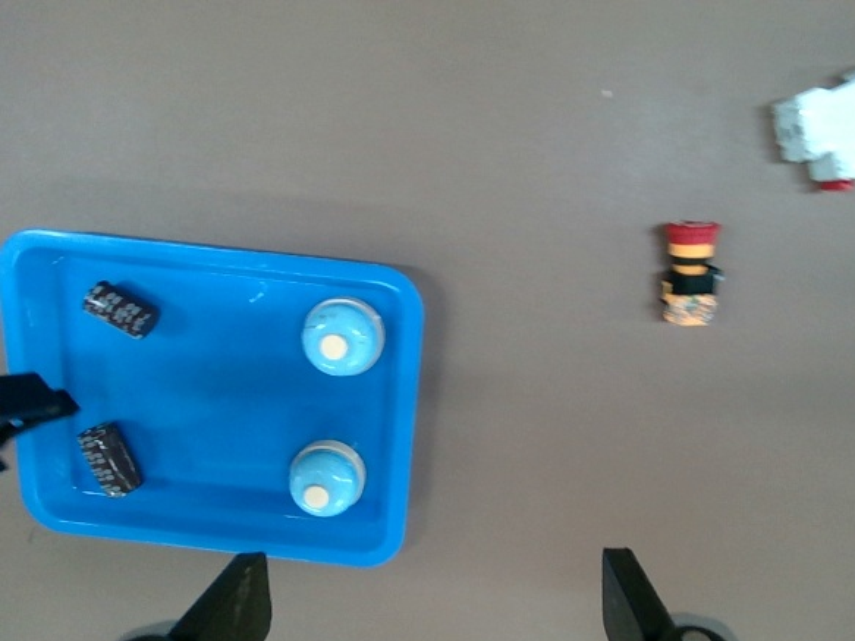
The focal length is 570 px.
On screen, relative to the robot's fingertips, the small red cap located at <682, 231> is higher.
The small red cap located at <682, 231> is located 33.8 centimetres from the end effector's fingertips.
